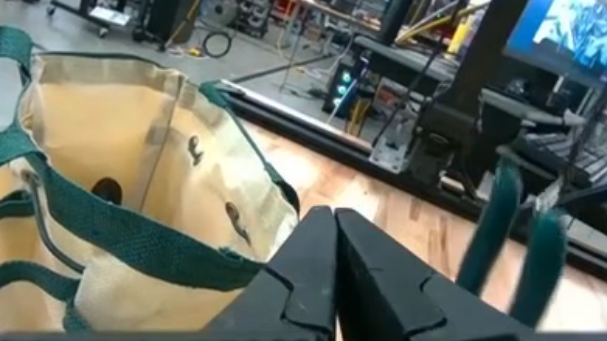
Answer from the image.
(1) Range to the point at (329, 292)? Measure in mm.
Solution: 70
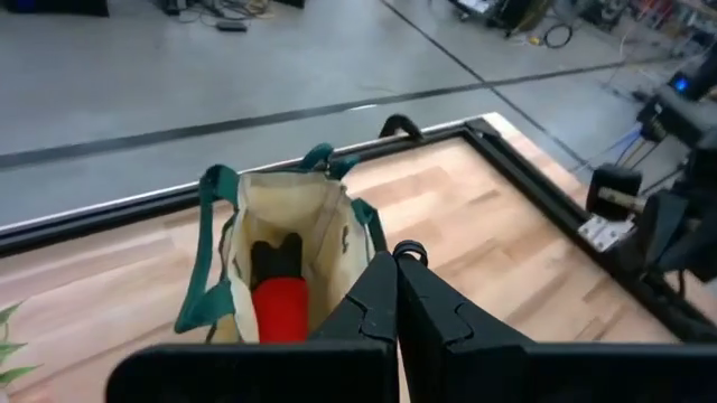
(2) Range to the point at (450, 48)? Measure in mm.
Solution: 3329
